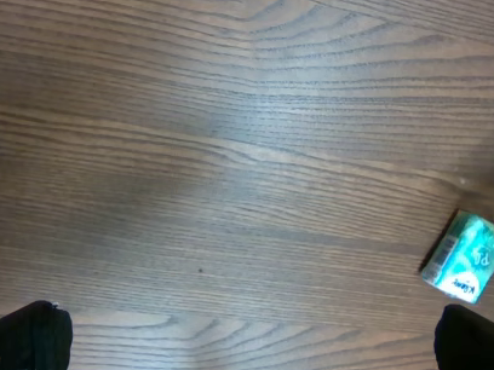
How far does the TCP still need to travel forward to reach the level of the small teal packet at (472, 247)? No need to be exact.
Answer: Around 0.22 m.
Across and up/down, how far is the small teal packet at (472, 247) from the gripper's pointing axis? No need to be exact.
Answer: Right: 0.20 m and down: 0.14 m.
